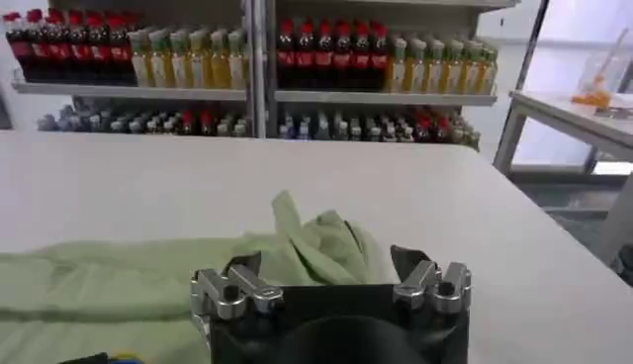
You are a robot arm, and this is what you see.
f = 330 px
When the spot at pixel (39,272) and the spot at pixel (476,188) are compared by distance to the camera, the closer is the spot at pixel (39,272).
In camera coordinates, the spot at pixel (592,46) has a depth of 1853 millimeters.
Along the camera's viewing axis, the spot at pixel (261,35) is 1119 millimeters out.
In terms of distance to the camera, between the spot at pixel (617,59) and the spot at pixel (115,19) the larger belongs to the spot at pixel (115,19).
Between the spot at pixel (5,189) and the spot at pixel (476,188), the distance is 657 millimeters.
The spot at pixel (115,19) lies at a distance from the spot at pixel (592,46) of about 2415 millimeters.
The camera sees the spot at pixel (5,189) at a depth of 437 millimeters.
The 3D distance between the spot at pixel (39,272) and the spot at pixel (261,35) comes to 1018 millimeters.
